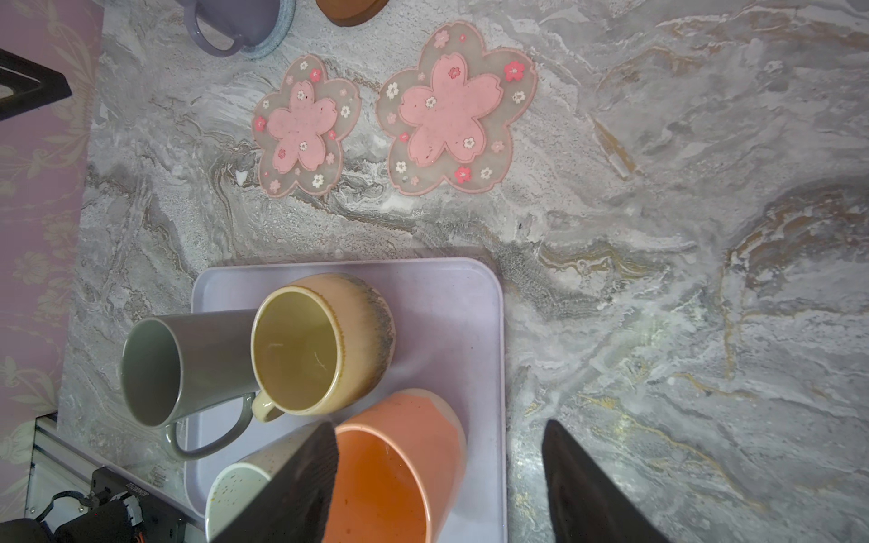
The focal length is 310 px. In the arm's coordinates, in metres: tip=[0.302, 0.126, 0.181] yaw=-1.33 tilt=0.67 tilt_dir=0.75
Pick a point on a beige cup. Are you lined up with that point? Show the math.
Beige cup: pixel (342, 338)
Spot straight below the gripper: (507, 350)
Error right in the image ≈ -0.098 m
Error up in the image ≈ 0.016 m
Image right, in the arm's axes = (cos(yaw), sin(yaw)) = (cos(-1.33), sin(-1.33)) = (0.238, -0.971)
Image up, in the arm's axes = (-sin(yaw), cos(yaw)) = (0.971, 0.238)
Move = error right × image right + error up × image up = -0.098 × (0.238, -0.971) + 0.016 × (0.971, 0.238) = (-0.008, 0.099) m
Goal = tip + move = (0.302, 0.126) + (-0.008, 0.099) = (0.294, 0.225) m
Length of the move = √((-0.008)² + 0.099²) = 0.099 m
Lined up (within 0.02 m)? 0.099 ≥ 0.02, so no
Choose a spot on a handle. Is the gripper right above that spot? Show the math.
Handle: pixel (185, 455)
Spot straight below the gripper: (507, 350)
Error right in the image ≈ -0.251 m
Error up in the image ≈ -0.078 m
Image right, in the arm's axes = (cos(yaw), sin(yaw)) = (cos(-1.33), sin(-1.33)) = (0.238, -0.971)
Image up, in the arm's axes = (-sin(yaw), cos(yaw)) = (0.971, 0.238)
Move = error right × image right + error up × image up = -0.251 × (0.238, -0.971) + (-0.078) × (0.971, 0.238) = (-0.135, 0.225) m
Goal = tip + move = (0.302, 0.126) + (-0.135, 0.225) = (0.167, 0.351) m
Length of the move = √((-0.135)² + 0.225²) = 0.262 m
Lined up (within 0.02 m)? 0.262 ≥ 0.02, so no
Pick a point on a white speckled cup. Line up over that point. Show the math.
White speckled cup: pixel (236, 485)
Spot straight below the gripper: (507, 350)
Error right in the image ≈ -0.209 m
Error up in the image ≈ -0.100 m
Image right, in the arm's axes = (cos(yaw), sin(yaw)) = (cos(-1.33), sin(-1.33)) = (0.238, -0.971)
Image up, in the arm's axes = (-sin(yaw), cos(yaw)) = (0.971, 0.238)
Move = error right × image right + error up × image up = -0.209 × (0.238, -0.971) + (-0.100) × (0.971, 0.238) = (-0.147, 0.179) m
Goal = tip + move = (0.302, 0.126) + (-0.147, 0.179) = (0.155, 0.305) m
Length of the move = √((-0.147)² + 0.179²) = 0.232 m
Lined up to begin with (within 0.02 m)? 0.232 ≥ 0.02, so no
